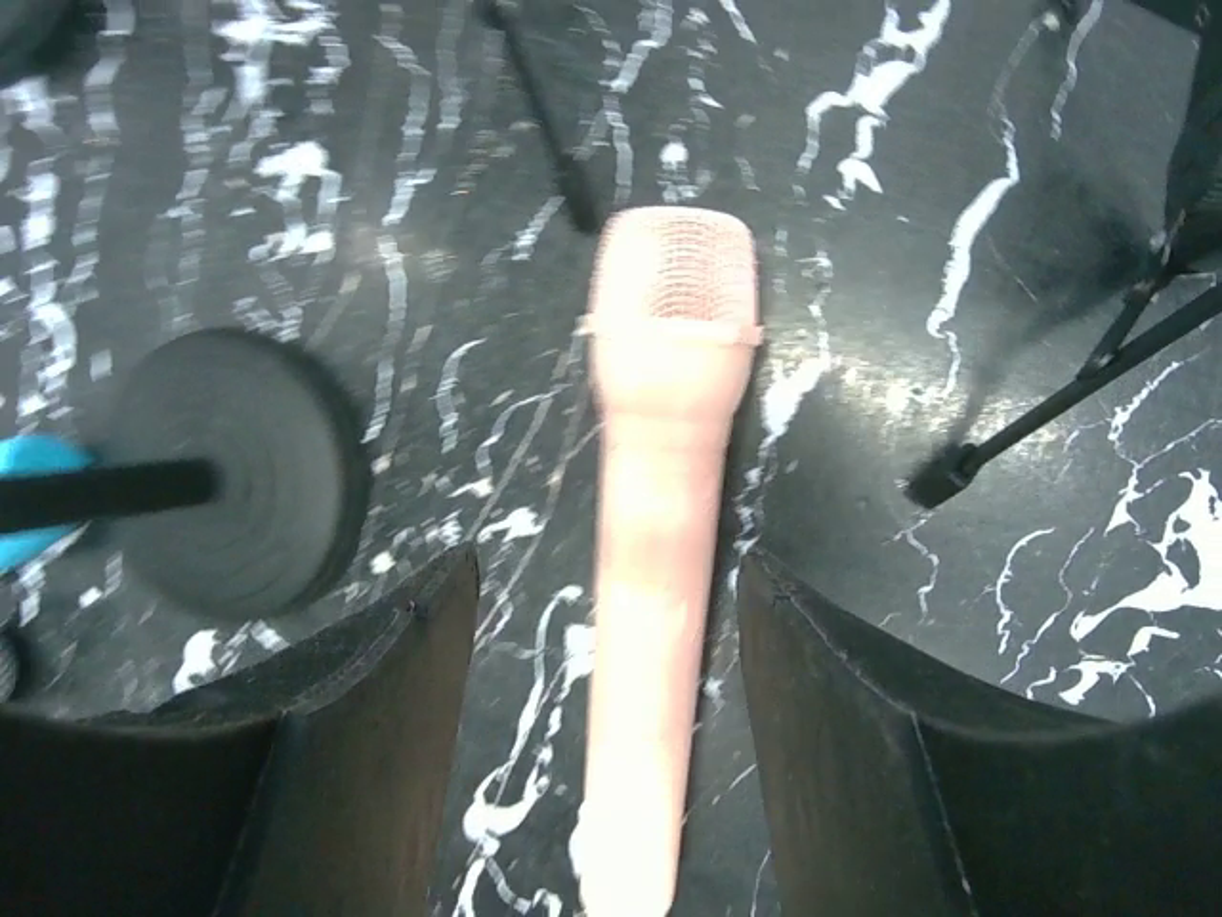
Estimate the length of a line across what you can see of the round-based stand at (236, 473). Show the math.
Actual size ≈ 10.7 cm
Opposite edges: (211, 331), (262, 615)
Size in the image = √((262 - 211)² + (615 - 331)²) = 289 px
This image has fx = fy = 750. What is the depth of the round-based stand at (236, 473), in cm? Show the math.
Depth = focal length · actual size / size in the image = 750 · 10.7 / 289 = 27.8 cm
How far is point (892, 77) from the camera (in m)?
0.222
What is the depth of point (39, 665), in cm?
31.5
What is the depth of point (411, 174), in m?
0.259
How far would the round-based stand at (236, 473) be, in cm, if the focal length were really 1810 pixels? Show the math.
Depth = focal length · actual size / size in the image = 1810 · 10.7 / 289 = 67.0 cm
